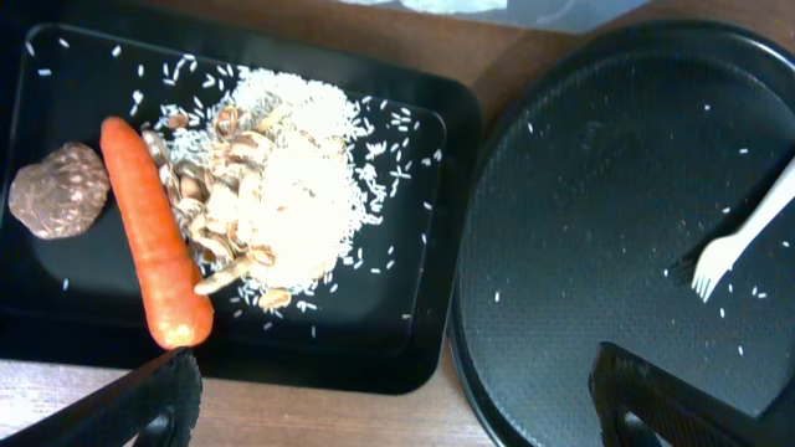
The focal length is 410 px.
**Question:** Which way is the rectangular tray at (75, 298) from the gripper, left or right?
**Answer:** left

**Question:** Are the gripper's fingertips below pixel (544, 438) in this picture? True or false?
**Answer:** False

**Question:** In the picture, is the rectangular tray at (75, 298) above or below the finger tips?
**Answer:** Above

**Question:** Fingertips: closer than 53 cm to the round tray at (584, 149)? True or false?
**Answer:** True

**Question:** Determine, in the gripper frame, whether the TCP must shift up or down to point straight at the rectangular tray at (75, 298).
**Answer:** Down

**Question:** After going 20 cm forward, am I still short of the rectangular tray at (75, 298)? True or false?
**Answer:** False

